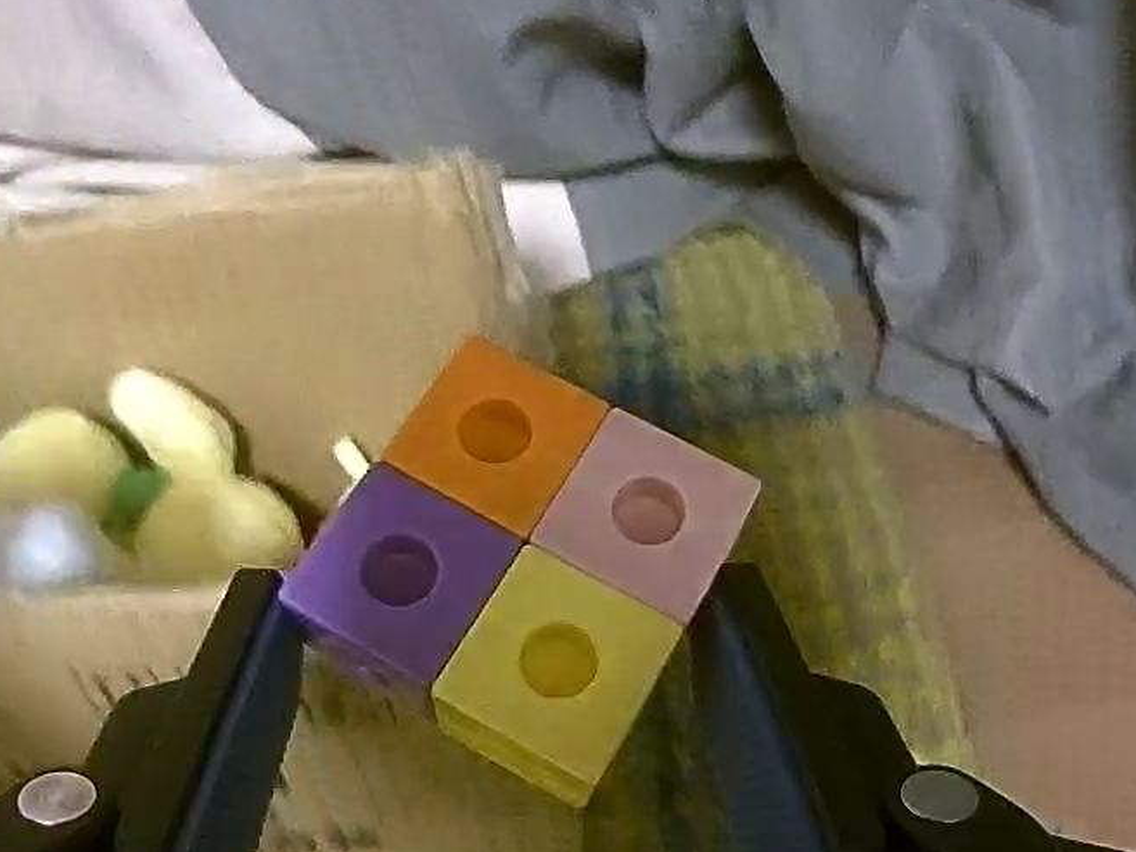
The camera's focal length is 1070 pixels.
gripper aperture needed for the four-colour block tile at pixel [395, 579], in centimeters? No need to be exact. Around 2 centimeters.
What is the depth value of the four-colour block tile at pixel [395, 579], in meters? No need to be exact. Around 0.11 meters.
